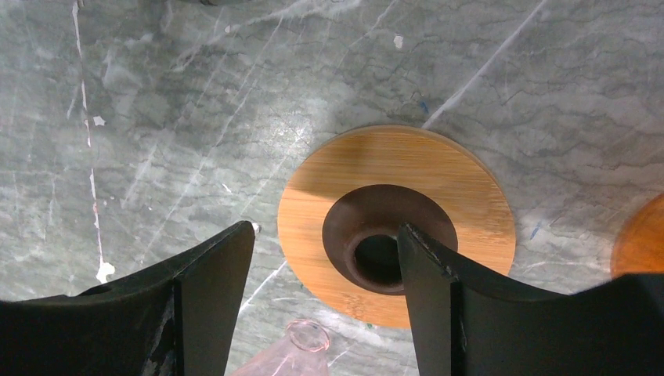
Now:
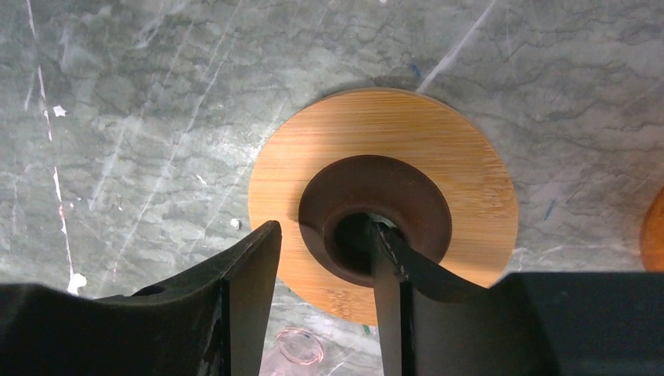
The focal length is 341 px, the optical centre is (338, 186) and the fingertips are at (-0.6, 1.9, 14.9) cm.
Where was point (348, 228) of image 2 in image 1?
[368, 245]
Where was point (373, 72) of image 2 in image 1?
[387, 106]
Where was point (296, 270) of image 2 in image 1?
[311, 273]
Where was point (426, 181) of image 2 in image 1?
[437, 208]
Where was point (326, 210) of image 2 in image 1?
[348, 229]
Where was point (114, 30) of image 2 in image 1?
[154, 54]
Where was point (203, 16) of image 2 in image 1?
[236, 48]
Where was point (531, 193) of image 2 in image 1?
[520, 216]
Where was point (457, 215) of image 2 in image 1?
[463, 238]
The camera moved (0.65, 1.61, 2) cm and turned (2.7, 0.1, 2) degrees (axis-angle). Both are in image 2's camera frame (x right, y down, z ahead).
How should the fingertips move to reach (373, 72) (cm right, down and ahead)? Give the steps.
Match in image 1: (387, 106)
Lens distortion: small
Without the rotation = (387, 106) rotated by (-2.7, -0.1, -2) degrees = (383, 121)
Disparity in y = 121 - 72 = 49 px
Pixels from centre = 121 - 186 = -65 px
Depth = (focal length * move down - pixels from centre * move ahead) / disparity = (341 * 1.61 - (-65) * 2) / 49 = (549.01 - (-130)) / 49 = 679.01 / 49 = 13.9 cm
Right of the camera = (x - centre x) * depth / focal length = (373 - 338) * 13.9 / 341 = 1.4 cm
Down from the camera = (y - centre y) * depth / focal length = (72 - 186) * 13.9 / 341 = -4.6 cm
From the fingertips = (right, down, depth) - fingertips = (1.4, -4.6, 13.9) - (-0.6, 1.9, 14.9) = (2.0, -6.5, -1.0) cm
Would the fingertips close on that exact spot? no
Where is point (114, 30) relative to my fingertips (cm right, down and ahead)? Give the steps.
Match in image 1: (154, 54)
Lens distortion: small
Without the rotation = (154, 54) rotated by (-2.7, -0.1, -2) degrees = (152, 78)
Disparity in y = 78 - 30 = 48 px
Pixels from centre = 78 - 186 = -108 px
Depth = (focal length * move down - pixels from centre * move ahead) / disparity = (341 * 1.61 - (-108) * 2) / 48 = (549.01 - (-216)) / 48 = 765.01 / 48 = 15.9 cm
Right of the camera ≈ -10.6 cm
Down from the camera ≈ -7.4 cm
From the fingertips = (right, down, depth) - fingertips = (-10.6, -7.4, 15.9) - (-0.6, 1.9, 14.9) = (-10.0, -9.3, 1.0) cm
Would the fingertips close on that exact spot? no
